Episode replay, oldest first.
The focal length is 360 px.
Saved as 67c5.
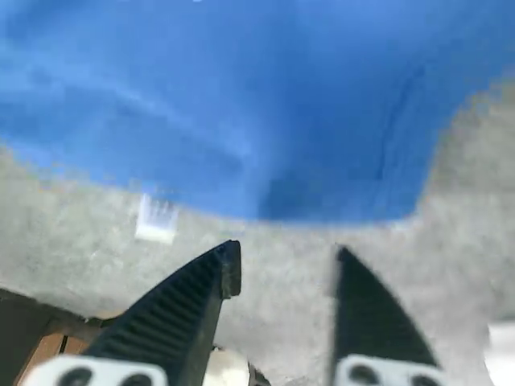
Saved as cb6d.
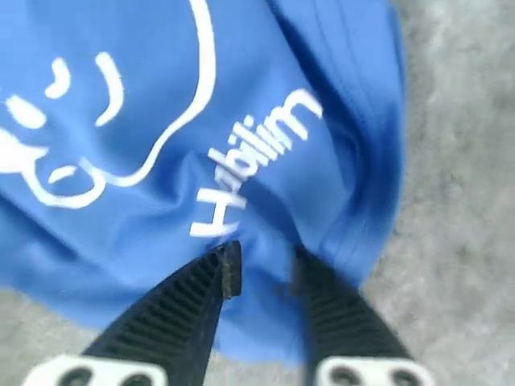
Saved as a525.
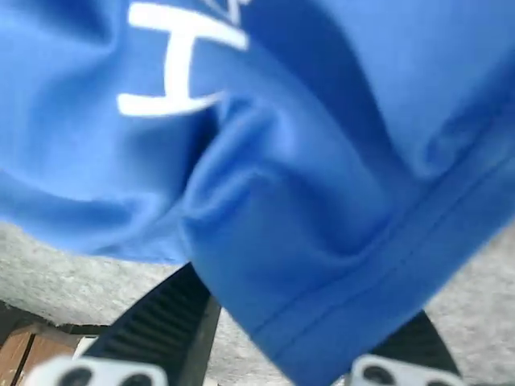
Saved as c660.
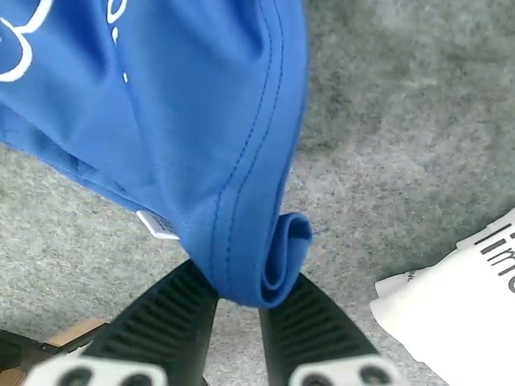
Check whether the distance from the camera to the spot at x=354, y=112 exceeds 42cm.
no
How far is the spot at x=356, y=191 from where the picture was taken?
approx. 19.1cm
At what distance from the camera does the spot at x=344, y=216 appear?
approx. 20.0cm
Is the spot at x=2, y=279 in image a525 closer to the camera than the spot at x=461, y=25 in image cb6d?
no
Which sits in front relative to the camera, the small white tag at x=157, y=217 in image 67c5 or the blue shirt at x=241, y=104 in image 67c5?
the blue shirt
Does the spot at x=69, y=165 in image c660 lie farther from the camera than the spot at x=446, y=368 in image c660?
no
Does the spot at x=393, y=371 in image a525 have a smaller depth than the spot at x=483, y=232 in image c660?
yes
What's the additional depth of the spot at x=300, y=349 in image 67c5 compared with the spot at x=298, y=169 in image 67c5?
approx. 9.9cm
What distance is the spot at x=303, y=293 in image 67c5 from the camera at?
approx. 19.0cm
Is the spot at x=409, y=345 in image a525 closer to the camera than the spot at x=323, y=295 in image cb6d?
yes
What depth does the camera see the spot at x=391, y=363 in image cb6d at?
approx. 7.6cm
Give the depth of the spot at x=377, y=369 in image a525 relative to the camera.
approx. 7.4cm
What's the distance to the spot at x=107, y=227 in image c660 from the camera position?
approx. 21.5cm
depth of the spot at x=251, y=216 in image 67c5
approx. 15.6cm
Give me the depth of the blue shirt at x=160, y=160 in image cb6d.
approx. 13.5cm
